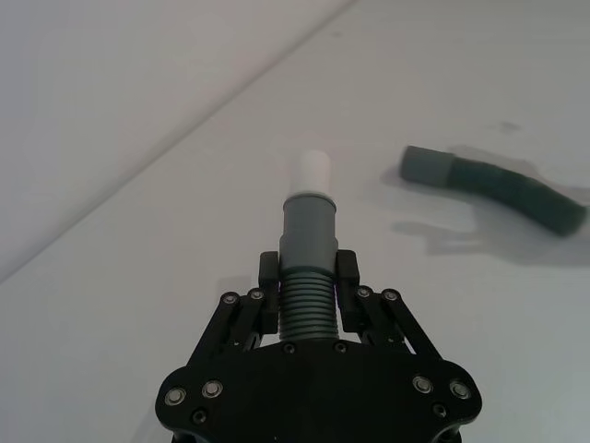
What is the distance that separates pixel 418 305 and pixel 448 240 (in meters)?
0.053

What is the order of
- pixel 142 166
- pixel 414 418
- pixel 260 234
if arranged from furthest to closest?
1. pixel 142 166
2. pixel 260 234
3. pixel 414 418

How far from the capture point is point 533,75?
1.068 feet

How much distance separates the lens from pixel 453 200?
26.4cm

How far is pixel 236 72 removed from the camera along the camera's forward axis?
409 mm

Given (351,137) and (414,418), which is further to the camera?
(351,137)

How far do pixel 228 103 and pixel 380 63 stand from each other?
0.171 meters

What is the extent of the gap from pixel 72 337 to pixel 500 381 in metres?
0.271

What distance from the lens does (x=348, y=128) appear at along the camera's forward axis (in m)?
0.335

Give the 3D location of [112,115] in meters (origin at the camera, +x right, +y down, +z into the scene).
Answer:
(-0.165, -0.097, 0.328)

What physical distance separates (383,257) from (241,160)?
0.537ft

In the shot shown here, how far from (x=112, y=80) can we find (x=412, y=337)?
321 mm

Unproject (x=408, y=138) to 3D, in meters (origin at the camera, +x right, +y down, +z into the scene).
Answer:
(0.098, -0.072, 0.310)

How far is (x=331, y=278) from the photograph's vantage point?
0.151 meters

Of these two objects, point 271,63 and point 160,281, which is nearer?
point 160,281

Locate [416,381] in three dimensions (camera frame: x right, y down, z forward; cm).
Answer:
(3.1, 4.1, 9.3)

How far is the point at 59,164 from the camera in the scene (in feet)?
1.023

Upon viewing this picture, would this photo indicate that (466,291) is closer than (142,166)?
Yes

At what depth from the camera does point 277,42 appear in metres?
0.433

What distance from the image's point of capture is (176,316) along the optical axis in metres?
0.254

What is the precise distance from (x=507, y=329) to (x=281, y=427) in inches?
7.02

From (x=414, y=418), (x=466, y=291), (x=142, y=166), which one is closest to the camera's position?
(x=414, y=418)

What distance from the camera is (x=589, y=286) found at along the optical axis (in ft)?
0.691
